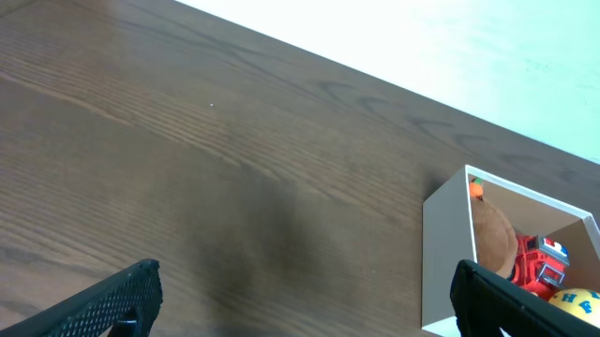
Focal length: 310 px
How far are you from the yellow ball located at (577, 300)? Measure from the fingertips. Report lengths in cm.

38.5 centimeters

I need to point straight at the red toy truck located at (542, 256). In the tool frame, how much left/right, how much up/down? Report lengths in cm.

right by 30.2 centimeters, down by 19.3 centimeters

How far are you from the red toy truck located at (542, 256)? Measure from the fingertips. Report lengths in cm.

42.1 centimeters

